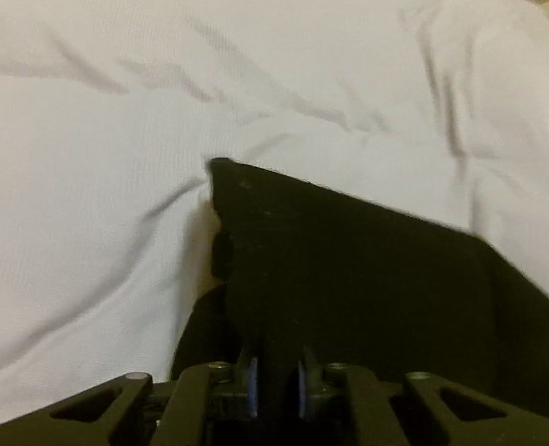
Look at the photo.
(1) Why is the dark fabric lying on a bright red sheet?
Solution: The sheet is white, not red.
(2) From the point at [158, 82], how far is the white bed cover at pixel [59, 188] (millimetres)?
Solution: About 134 mm, straight-line.
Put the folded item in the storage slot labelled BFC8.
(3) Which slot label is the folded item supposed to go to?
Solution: BFC8
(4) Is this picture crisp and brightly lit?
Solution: No, it's dim and a bit blurry.
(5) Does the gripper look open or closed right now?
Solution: It looks nearly closed, with a small gap.
(6) the white bed cover at pixel [59, 188] vs the point at [158, 82], which is further away
Solution: That's the point at [158, 82].
